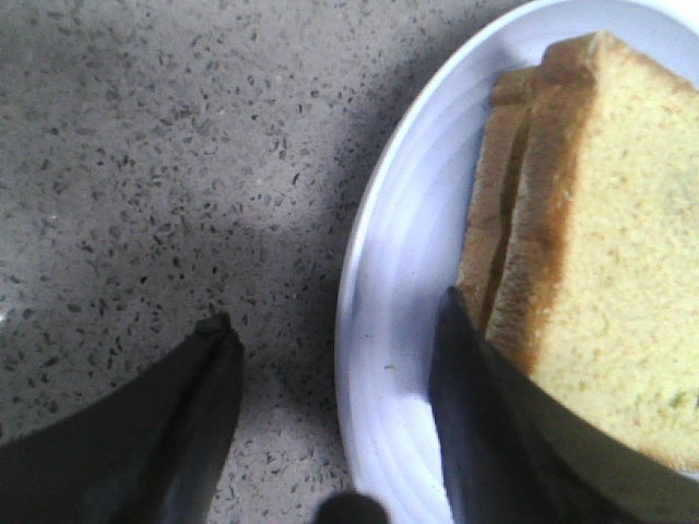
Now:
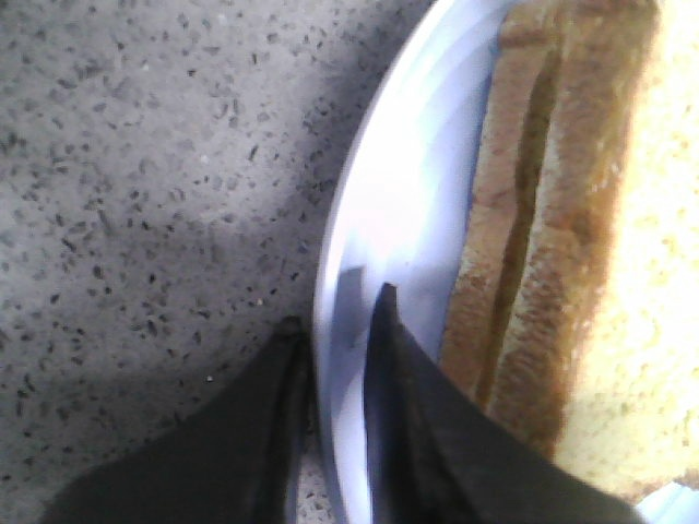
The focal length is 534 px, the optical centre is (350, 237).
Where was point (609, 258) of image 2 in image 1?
[565, 261]
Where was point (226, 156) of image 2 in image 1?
[275, 180]
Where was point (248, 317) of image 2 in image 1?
[284, 307]
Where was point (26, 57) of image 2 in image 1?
[140, 102]
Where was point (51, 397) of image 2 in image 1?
[133, 357]
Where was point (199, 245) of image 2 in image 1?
[251, 246]
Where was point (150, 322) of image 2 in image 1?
[210, 304]
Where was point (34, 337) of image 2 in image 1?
[126, 308]
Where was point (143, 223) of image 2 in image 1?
[211, 227]
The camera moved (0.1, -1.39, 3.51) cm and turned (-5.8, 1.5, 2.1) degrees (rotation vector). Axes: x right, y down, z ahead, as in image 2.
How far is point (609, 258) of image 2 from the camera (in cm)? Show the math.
Match in image 1: (565, 261)
Lens distortion: small
With the camera's turn undone = (565, 261) rotated by (5.8, -1.5, -2.1) degrees = (549, 199)
Shift in x = 549 - 609 = -60 px
Pixels from centre = 549 - 350 = 199 px
Depth = (focal length × move right - pixels from centre × move ahead) / shift = (534 × 0.1 - 199 × 3.51) / (-60) = (53.4 - 698.49) / (-60) = -645.09 / (-60) = 10.8 cm
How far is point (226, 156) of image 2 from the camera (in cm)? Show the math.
Match in image 1: (275, 180)
Lens distortion: small
With the camera's turn undone = (275, 180) rotated by (5.8, -1.5, -2.1) degrees = (256, 127)
Shift in x = 256 - 226 = 30 px
Pixels from centre = 256 - 350 = -94 px
Depth = (focal length × move right - pixels from centre × move ahead) / shift = (534 × 0.1 - (-94) × 3.51) / 30 = (53.4 - (-329.94)) / 30 = 383.34 / 30 = 12.8 cm
